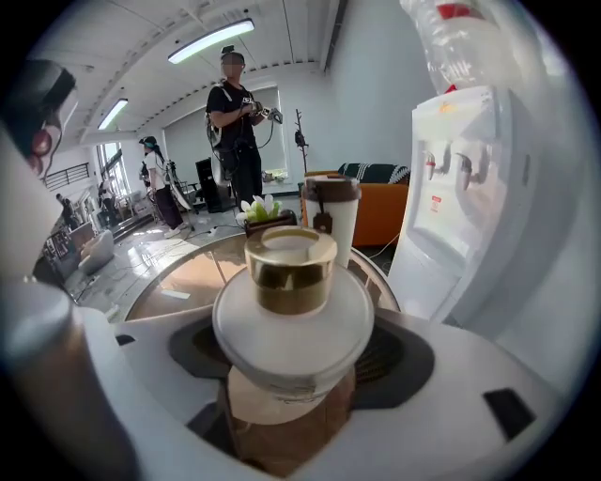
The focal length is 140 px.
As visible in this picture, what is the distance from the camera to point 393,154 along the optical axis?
2.271 meters

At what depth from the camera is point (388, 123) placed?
6.680 feet

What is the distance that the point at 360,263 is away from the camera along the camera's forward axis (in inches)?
12.45

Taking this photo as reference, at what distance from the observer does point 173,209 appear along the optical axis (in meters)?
1.786

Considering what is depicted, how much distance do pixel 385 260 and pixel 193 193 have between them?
3697mm

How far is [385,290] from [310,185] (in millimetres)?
236

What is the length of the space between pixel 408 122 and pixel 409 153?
2.138 feet

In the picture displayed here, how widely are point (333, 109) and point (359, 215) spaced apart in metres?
2.722

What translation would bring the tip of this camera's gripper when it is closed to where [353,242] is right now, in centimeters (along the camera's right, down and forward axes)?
(40.1, 0.3, 81.3)

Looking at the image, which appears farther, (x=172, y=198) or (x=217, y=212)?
(x=217, y=212)

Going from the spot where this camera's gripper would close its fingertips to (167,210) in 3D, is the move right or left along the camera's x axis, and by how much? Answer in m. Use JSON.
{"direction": "left", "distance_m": 1.969}

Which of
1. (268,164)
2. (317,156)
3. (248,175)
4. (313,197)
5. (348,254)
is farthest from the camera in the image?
(268,164)

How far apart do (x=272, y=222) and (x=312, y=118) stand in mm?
3102

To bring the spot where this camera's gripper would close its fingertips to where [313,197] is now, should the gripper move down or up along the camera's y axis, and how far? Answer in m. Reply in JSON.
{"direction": "up", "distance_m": 0.102}

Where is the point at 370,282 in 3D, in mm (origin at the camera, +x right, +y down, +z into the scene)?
(156, 100, 267)

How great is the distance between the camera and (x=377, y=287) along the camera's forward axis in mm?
250

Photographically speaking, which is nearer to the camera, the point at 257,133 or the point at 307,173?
the point at 307,173

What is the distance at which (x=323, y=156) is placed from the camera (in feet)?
8.557

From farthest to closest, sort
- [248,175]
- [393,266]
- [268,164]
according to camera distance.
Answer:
[268,164] > [248,175] > [393,266]

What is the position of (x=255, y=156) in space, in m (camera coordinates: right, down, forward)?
(-0.412, -0.807, 1.319)

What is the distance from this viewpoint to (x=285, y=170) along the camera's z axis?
321.3 centimetres

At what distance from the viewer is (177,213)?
1915 millimetres

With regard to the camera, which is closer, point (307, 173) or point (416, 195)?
point (416, 195)

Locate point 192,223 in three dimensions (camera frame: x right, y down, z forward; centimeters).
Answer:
(-191.1, -21.3, 227.9)

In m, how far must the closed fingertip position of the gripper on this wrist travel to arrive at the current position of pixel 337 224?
0.122

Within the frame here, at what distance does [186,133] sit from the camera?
2.773 meters

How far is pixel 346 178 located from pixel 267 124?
3625 mm
